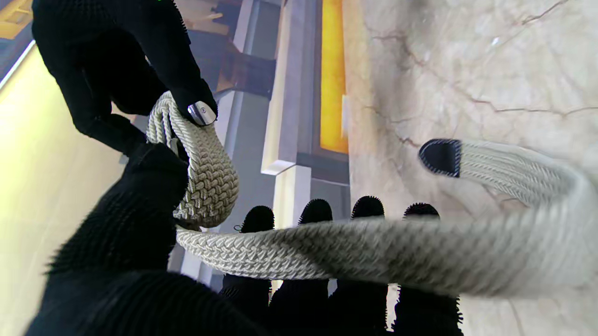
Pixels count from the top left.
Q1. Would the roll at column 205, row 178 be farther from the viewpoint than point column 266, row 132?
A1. no

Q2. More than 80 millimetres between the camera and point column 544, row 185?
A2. yes

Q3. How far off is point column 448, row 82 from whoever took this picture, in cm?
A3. 25 centimetres

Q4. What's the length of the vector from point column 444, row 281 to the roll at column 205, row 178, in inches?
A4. 5 inches

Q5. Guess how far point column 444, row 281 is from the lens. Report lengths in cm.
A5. 8 centimetres

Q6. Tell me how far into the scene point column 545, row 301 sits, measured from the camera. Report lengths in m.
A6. 0.14 metres

